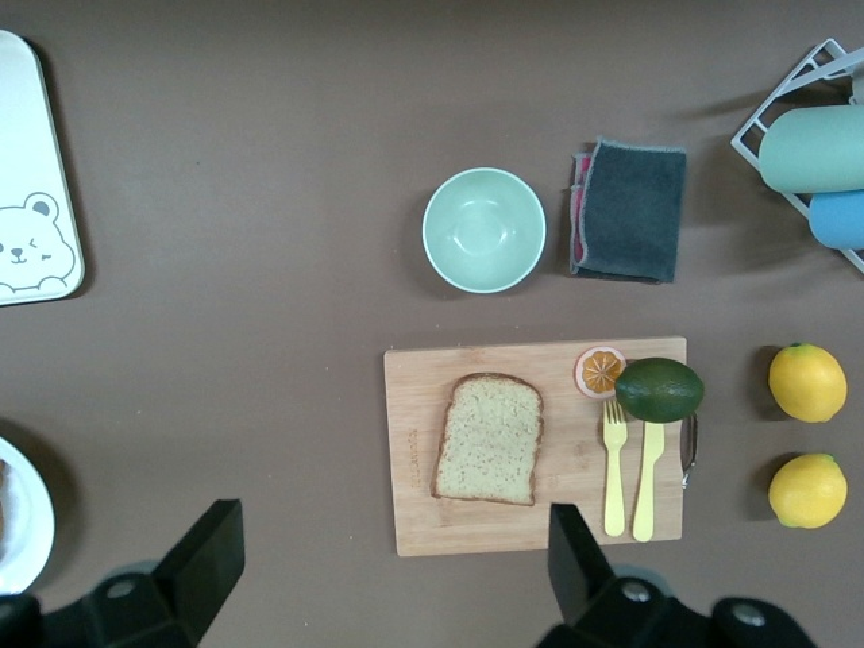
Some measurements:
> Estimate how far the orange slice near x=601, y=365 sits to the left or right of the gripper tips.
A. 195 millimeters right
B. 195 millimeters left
A. 195 millimeters right
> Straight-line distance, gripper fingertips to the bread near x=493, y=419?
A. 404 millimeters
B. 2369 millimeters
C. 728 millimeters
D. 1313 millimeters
A. 404 millimeters
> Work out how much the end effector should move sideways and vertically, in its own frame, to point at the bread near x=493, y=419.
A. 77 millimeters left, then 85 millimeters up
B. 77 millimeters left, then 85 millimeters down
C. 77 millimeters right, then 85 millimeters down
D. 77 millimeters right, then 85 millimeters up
C. 77 millimeters right, then 85 millimeters down
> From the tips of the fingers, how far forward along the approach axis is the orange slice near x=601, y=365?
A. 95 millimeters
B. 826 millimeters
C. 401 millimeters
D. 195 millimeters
C. 401 millimeters
